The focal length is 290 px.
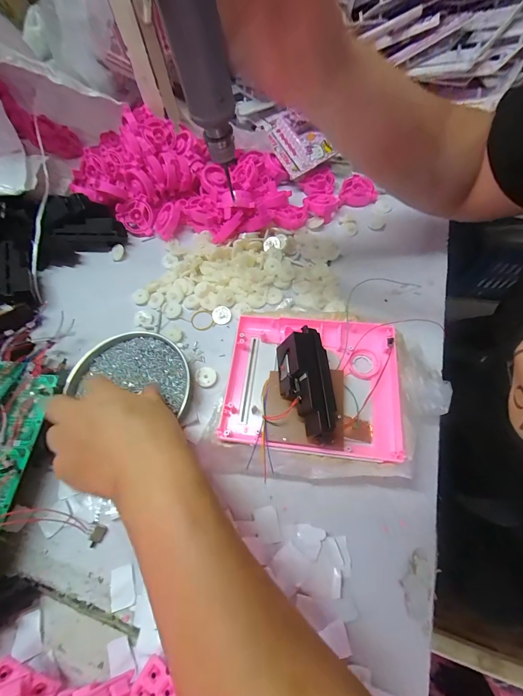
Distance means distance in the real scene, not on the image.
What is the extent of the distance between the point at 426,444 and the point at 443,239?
0.908 ft

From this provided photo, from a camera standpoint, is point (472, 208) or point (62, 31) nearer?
point (472, 208)

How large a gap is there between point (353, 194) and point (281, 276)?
7.24 inches

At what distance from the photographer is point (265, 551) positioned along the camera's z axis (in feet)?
0.837

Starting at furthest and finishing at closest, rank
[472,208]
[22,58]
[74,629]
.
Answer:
[22,58]
[472,208]
[74,629]

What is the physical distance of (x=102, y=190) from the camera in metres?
0.407

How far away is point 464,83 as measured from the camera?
0.427 metres

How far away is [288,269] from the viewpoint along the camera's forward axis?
386mm

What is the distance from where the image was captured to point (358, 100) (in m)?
0.219

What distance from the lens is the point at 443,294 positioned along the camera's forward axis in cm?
36.2

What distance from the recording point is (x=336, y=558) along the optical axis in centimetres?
25.2

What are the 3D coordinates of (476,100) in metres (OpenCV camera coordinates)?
(0.312, -0.360, 0.423)

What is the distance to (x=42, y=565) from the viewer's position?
0.869ft

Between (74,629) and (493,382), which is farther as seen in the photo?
(493,382)

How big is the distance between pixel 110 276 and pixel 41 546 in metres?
0.323

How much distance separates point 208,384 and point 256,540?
157 millimetres

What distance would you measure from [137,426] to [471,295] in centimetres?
99.8

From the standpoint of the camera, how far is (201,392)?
32.7 cm

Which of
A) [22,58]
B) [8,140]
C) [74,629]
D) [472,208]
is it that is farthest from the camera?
[8,140]

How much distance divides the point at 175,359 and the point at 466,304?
2.928ft

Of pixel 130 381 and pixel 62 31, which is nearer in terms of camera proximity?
pixel 130 381

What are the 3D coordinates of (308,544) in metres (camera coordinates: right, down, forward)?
(0.041, 0.173, 0.256)

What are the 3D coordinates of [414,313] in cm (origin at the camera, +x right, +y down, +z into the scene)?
(18.6, -4.2, 35.5)
